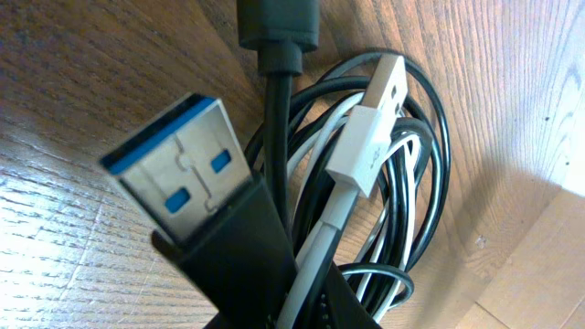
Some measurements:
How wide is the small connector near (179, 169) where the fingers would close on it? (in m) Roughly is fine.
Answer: About 0.02 meters across.
